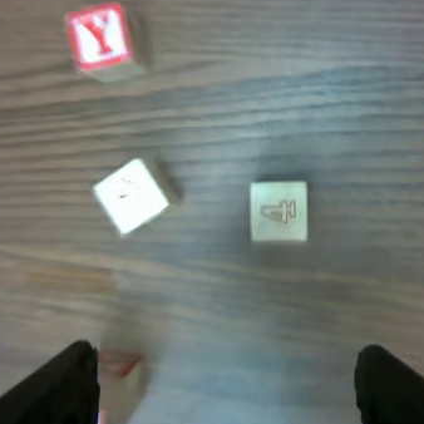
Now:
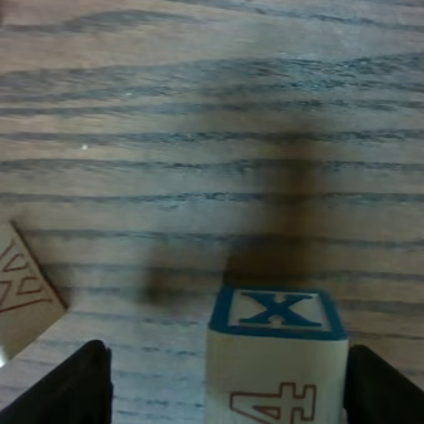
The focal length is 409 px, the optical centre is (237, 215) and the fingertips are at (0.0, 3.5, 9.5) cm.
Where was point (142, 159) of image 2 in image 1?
[216, 125]
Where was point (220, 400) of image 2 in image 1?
[256, 210]
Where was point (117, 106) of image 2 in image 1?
[202, 102]
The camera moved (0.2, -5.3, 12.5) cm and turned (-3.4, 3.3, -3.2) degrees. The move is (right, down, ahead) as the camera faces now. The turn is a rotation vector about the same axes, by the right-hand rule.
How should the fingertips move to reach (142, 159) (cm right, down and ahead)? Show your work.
Same point in image 1: (216, 125)
Lens distortion: small
Corrected for the turn = (216, 125) rotated by (3.4, -3.3, 3.2) degrees = (198, 97)
Shift in y = 97 - 159 = -62 px
Pixels from centre = 97 - 215 = -118 px
Depth = (focal length * move down - pixels from centre * move ahead) / shift = (409 * (-5.3) - (-118) * 12.5) / (-62) = (-2167.7 - (-1475)) / (-62) = -692.7 / (-62) = 11.2 cm
Right of the camera = (x - centre x) * depth / focal length = (142 - 237) * 11.2 / 409 = -2.6 cm
Down from the camera = (y - centre y) * depth / focal length = (159 - 215) * 11.2 / 409 = -1.5 cm
Offset = (right, down, depth) - fingertips = (-2.6, -1.5, 11.2) - (0.0, 3.5, 9.5) = (-2.6, -5.0, 1.7) cm
Between the fingers? no
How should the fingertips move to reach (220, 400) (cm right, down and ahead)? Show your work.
Same point in image 1: (256, 210)
Lens distortion: small
Corrected for the turn = (256, 210) rotated by (3.4, -3.3, 3.2) degrees = (233, 186)
Shift in y = 186 - 400 = -214 px
Pixels from centre = 186 - 215 = -29 px
Depth = (focal length * move down - pixels from centre * move ahead) / shift = (409 * (-5.3) - (-29) * 12.5) / (-214) = (-2167.7 - (-362.5)) / (-214) = -1805.2 / (-214) = 8.4 cm
Right of the camera = (x - centre x) * depth / focal length = (220 - 237) * 8.4 / 409 = -0.3 cm
Down from the camera = (y - centre y) * depth / focal length = (400 - 215) * 8.4 / 409 = 3.8 cm
Offset = (right, down, depth) - fingertips = (-0.3, 3.8, 8.4) - (0.0, 3.5, 9.5) = (-0.3, 0.3, -1.1) cm
Between the fingers? yes
